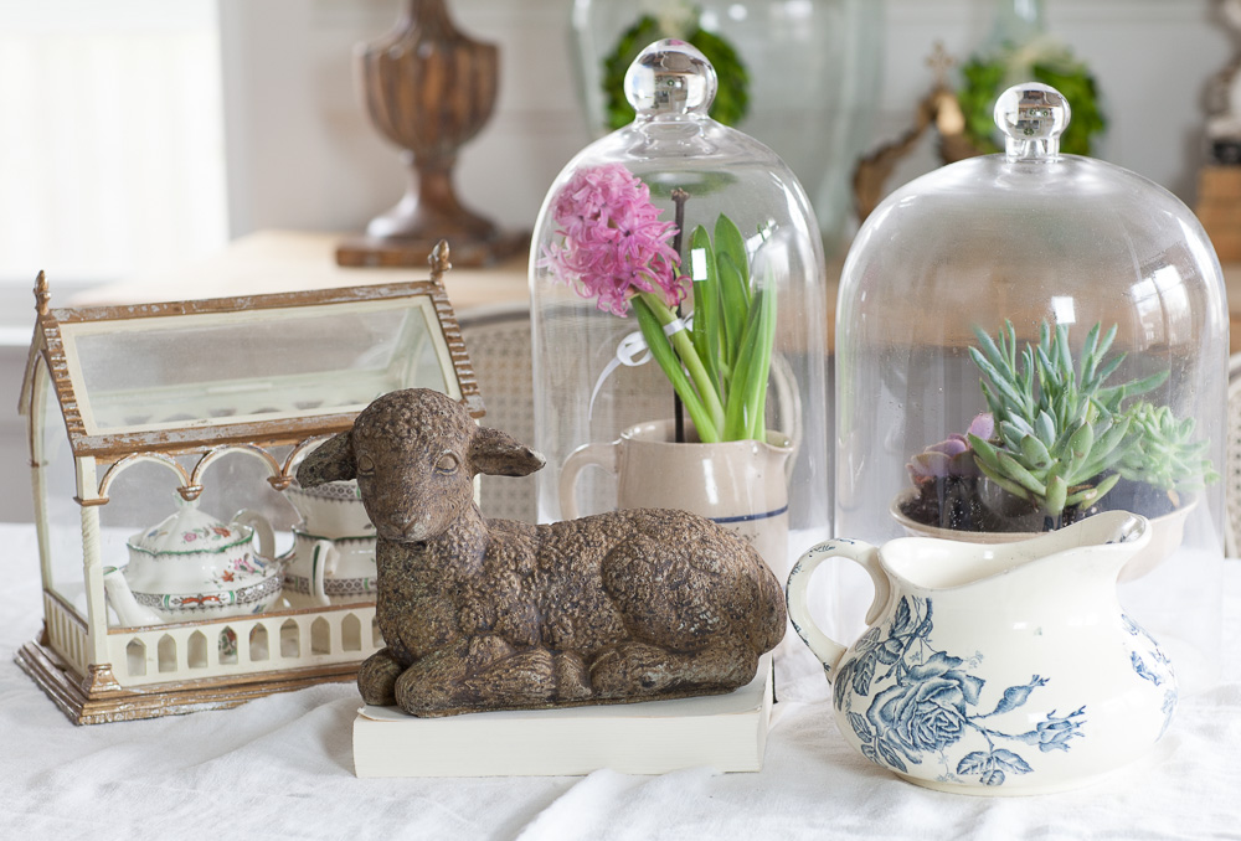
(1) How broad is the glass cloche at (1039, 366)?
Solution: about 259 mm
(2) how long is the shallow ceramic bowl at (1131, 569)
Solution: about 172 mm
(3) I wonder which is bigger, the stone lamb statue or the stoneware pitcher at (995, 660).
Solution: the stone lamb statue
